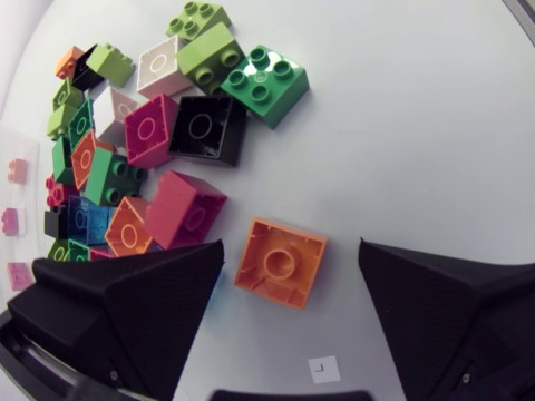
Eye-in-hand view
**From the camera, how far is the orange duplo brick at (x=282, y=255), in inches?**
4.1 inches

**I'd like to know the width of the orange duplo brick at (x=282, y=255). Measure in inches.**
1.2 inches

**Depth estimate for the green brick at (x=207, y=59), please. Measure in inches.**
4.3 inches

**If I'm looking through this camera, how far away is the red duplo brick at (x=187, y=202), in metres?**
0.100 metres

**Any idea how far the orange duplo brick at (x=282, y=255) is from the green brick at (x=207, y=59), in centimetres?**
9.9 centimetres

